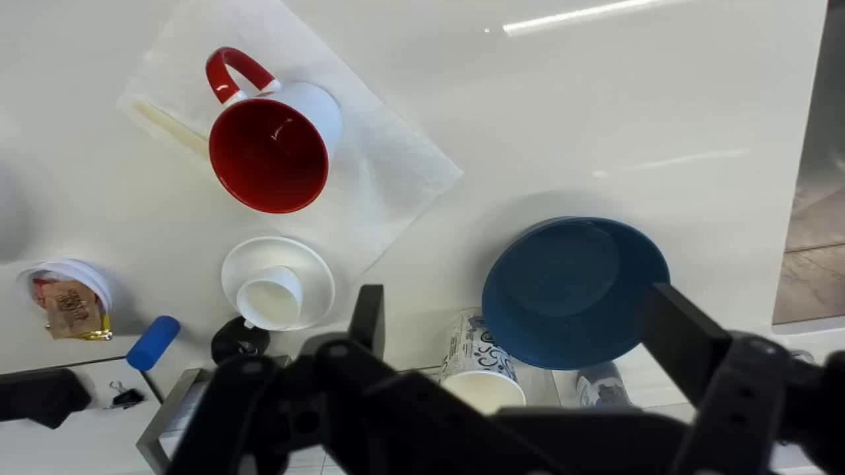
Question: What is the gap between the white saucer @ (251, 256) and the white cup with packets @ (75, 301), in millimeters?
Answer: ~127 mm

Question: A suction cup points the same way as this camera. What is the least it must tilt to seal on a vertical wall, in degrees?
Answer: ~62°

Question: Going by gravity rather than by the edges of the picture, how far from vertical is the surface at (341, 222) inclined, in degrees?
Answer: ~90°

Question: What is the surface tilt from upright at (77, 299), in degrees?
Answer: ~64°

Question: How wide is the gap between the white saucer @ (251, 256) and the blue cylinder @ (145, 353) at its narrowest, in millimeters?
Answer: ~93 mm

